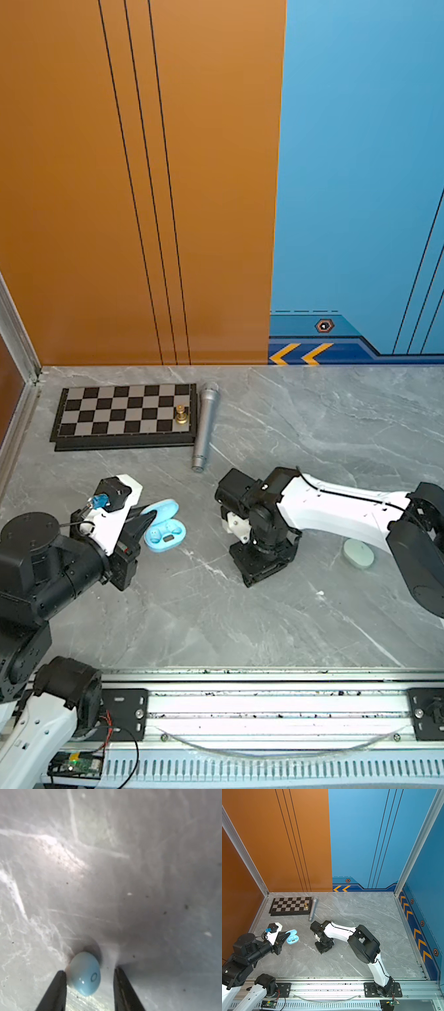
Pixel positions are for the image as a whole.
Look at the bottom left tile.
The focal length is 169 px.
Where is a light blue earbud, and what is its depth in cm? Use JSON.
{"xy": [85, 977], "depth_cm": 8.6}
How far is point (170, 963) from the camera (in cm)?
8.2
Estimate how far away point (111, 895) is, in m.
0.073
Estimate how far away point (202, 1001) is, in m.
0.088
